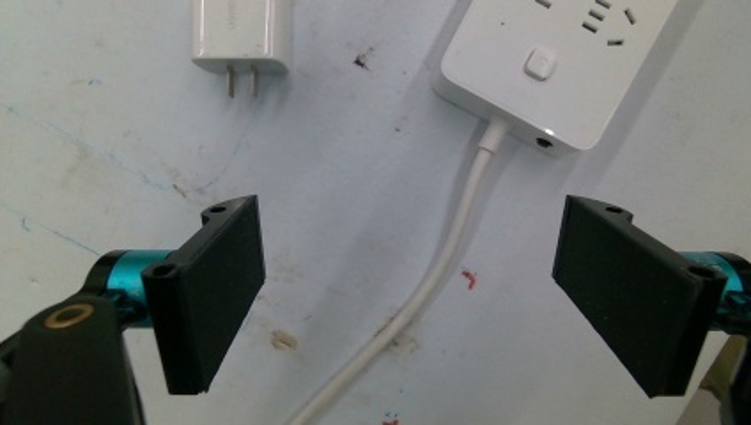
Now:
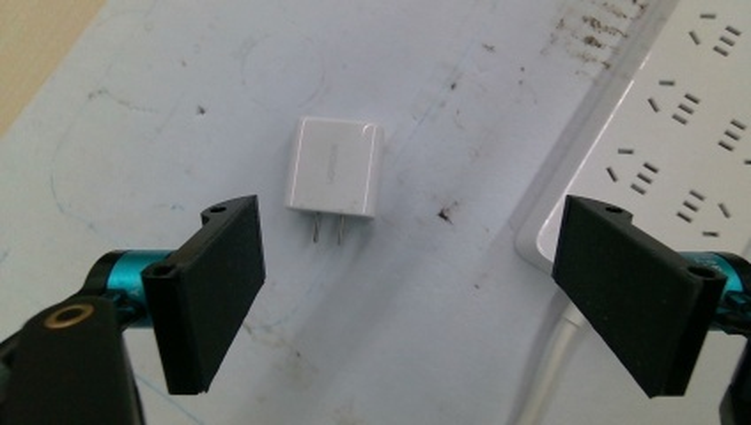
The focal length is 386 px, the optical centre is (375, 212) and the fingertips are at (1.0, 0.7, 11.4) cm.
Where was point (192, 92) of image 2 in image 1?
out of view
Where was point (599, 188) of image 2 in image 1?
[506, 5]
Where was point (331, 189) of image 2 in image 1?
[234, 33]
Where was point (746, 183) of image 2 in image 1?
out of view
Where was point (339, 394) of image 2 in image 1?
[275, 243]
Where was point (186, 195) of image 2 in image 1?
[102, 68]
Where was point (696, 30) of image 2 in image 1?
out of view
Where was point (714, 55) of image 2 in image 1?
out of view
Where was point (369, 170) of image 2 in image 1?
[270, 11]
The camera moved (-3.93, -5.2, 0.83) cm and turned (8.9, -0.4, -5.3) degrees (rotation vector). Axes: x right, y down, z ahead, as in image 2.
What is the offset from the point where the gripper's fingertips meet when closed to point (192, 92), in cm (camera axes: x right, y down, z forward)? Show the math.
Same point in image 1: out of view, so can't triangulate
Estimated depth ~ 23.0 cm
Right of the camera = (x - centre x) * depth / focal length = (192 - 375) * 23.0 / 386 = -10.9 cm
Down from the camera = (y - centre y) * depth / focal length = (92 - 212) * 23.0 / 386 = -7.2 cm
From the fingertips = (right, down, depth) - fingertips = (-10.9, -7.2, 23.0) - (1.0, 0.7, 11.4) = (-11.9, -7.9, 11.6) cm
Between the fingers? no
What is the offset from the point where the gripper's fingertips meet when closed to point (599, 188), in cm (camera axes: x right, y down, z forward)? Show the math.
Same point in image 1: (506, 5)
Lens distortion: small
With the camera's turn undone = (506, 5) rotated by (-8.9, 0.4, 5.3) degrees = (515, 88)
Parallax in y = 88 - 188 = -100 px
Pixels from centre = 88 - 212 = -124 px
Depth = (focal length * move down - pixels from centre * move ahead) / parallax = (386 * (-5.2) - (-124) * 0.83) / (-100) = (-2007.2 - (-102.92)) / (-100) = -1904.28 / (-100) = 19.0 cm
Right of the camera = (x - centre x) * depth / focal length = (599 - 375) * 19.0 / 386 = 11.0 cm
Down from the camera = (y - centre y) * depth / focal length = (188 - 212) * 19.0 / 386 = -1.2 cm
From the fingertips = (right, down, depth) - fingertips = (11.0, -1.2, 19.0) - (1.0, 0.7, 11.4) = (10.0, -1.9, 7.6) cm
Between the fingers? no
